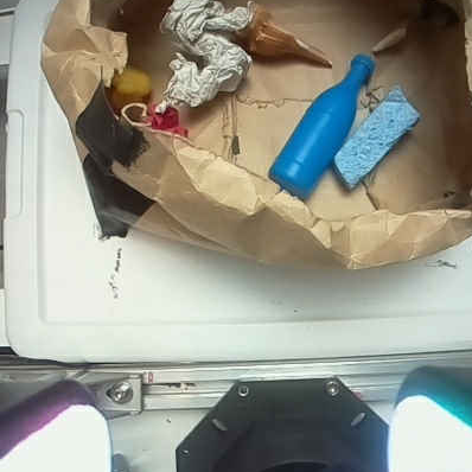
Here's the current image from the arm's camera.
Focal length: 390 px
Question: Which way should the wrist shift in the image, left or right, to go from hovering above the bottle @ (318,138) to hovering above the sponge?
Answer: Right

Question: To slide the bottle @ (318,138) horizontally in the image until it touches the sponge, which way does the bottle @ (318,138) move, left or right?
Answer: Right

